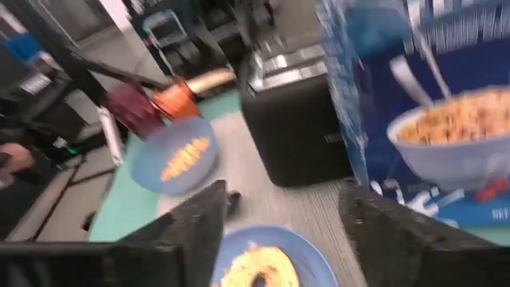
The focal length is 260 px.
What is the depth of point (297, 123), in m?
0.299
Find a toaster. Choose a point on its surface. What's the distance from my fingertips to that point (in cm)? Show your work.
Where the fingertips would meet: at (280, 188), depth ≈ 10.9 cm
Toaster: at (288, 108), depth ≈ 28.7 cm
Ahead = object depth − fingertip depth = 28.7 − 10.9 = 17.8 cm
Right of the fingertips ≈ 2.6 cm
Down from the fingertips ≈ -5.9 cm
Distance = √(ahead² + right² + down²) = √(17.8² + 2.6² + (-5.9)²) = 18.9 cm
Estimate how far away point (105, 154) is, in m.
2.732
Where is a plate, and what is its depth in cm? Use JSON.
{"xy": [314, 270], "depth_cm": 29.1}
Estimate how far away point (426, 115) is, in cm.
21.9
